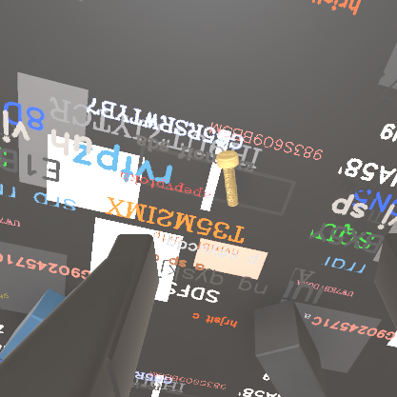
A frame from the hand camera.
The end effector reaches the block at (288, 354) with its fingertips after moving 3.1 centimetres to the right, 19.7 centimetres down and 10.5 centimetres forward.
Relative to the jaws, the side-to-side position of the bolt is 1.5 centimetres to the left.
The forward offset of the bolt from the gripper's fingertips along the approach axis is 13.5 centimetres.
